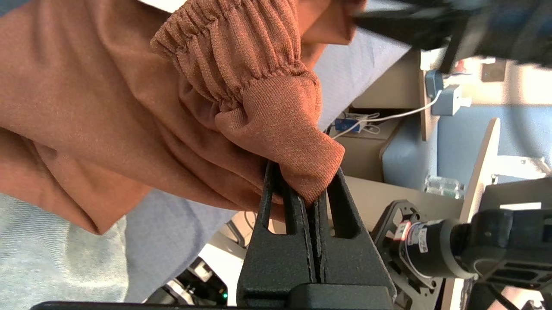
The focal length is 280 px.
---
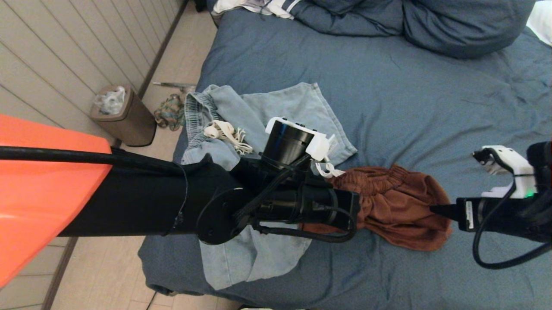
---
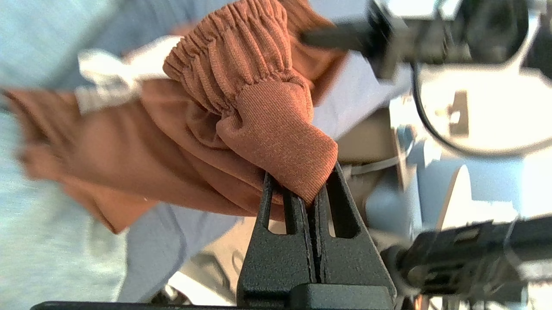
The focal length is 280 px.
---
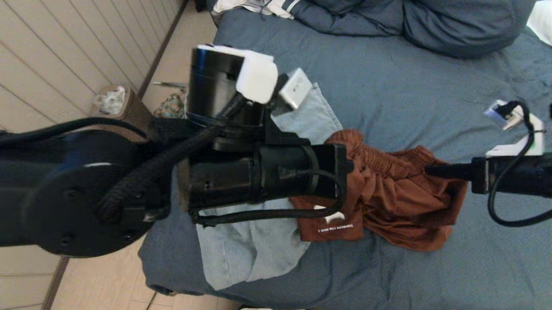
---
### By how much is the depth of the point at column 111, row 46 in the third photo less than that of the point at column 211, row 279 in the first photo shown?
17.9 inches

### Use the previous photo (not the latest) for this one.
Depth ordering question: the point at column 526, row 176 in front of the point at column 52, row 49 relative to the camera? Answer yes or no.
no

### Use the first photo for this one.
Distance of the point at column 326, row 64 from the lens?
16.9 inches

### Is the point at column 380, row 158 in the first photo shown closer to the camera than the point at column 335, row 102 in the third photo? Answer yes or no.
no

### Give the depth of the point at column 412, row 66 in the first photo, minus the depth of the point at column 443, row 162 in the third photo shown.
-14.8 inches

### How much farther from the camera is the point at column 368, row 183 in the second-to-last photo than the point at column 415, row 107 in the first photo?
11.5 inches

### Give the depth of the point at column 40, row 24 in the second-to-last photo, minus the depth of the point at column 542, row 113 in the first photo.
-32.9 inches

